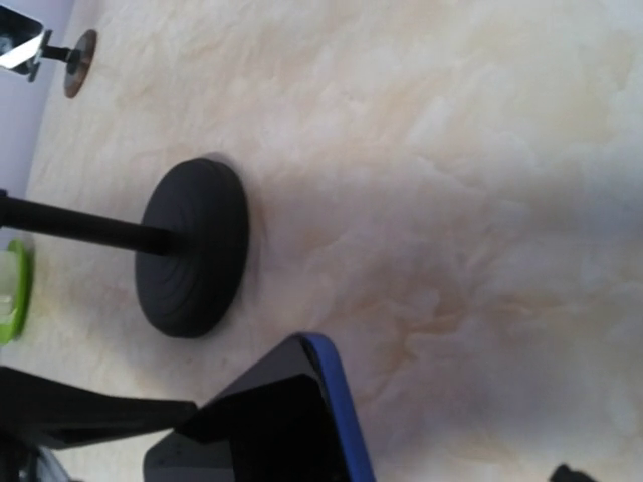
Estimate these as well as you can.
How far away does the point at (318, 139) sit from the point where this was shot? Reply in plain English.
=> About 25.1 cm.
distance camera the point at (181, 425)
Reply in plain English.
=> I'd say 19.7 cm.
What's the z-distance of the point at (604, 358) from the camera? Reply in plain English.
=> 14.1 cm.
